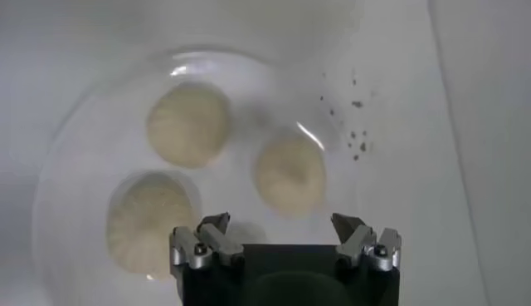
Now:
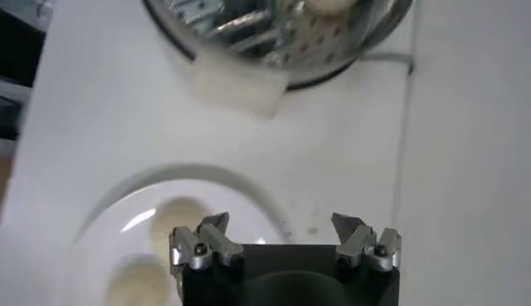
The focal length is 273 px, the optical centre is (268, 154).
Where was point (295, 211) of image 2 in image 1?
[316, 84]
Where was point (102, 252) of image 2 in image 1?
[61, 178]
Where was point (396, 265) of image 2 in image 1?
on the gripper
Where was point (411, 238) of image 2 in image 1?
[462, 97]
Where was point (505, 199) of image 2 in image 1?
out of view
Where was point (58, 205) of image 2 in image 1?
out of view
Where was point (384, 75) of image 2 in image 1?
out of view
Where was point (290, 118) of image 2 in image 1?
out of view
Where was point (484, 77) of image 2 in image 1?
out of view
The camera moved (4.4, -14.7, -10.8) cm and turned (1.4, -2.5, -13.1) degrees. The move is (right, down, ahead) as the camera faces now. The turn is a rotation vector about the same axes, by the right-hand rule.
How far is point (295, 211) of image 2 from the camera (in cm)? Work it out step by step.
Same point in image 1: (316, 84)
Lens distortion: small
With the camera's turn undone = (316, 84) rotated by (-1.4, 2.5, 13.1) degrees = (342, 104)
Disparity in y = 104 - 211 = -107 px
Pixels from centre = 104 - 154 = -50 px
Depth = (focal length * move down - pixels from centre * move ahead) / disparity = (273 * (-14.7) - (-50) * (-10.8)) / (-107) = (-4013.1 - 540) / (-107) = -4553.1 / (-107) = 42.6 cm
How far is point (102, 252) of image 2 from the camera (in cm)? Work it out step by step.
Same point in image 1: (61, 178)
Lens distortion: small
With the camera's turn undone = (61, 178) rotated by (-1.4, 2.5, 13.1) degrees = (78, 139)
Disparity in y = 139 - 252 = -113 px
Pixels from centre = 139 - 154 = -15 px
Depth = (focal length * move down - pixels from centre * move ahead) / disparity = (273 * (-14.7) - (-15) * (-10.8)) / (-113) = (-4013.1 - 162) / (-113) = -4175.1 / (-113) = 36.9 cm
